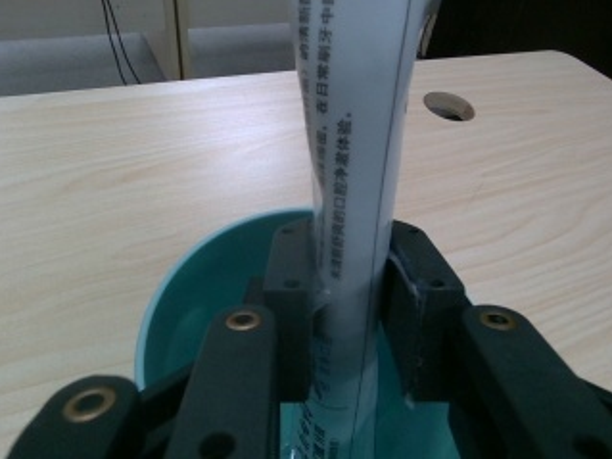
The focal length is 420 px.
What margin of depth does pixel (419,125) have over the white tube at (352,171)?
Answer:
274 millimeters.
Tell me the distance from the camera to pixel (29,216).
Answer:
236 millimeters.
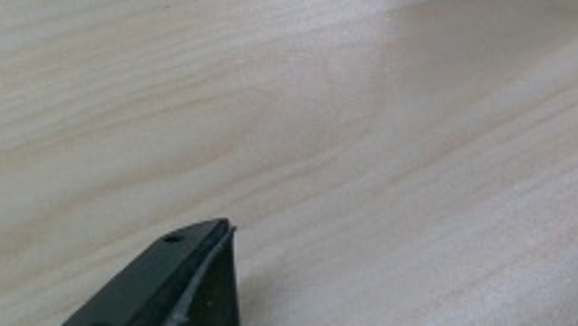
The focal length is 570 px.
Tell me the distance from the camera to pixel (27,222).
Answer:
124 millimeters.
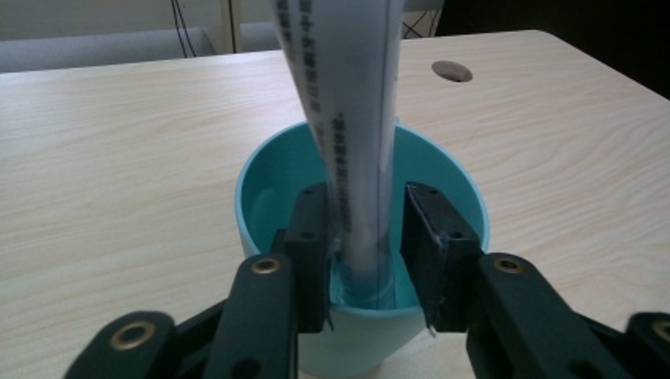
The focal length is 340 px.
Tell me the distance from the camera to pixel (504,27).
Answer:
1142 millimeters.
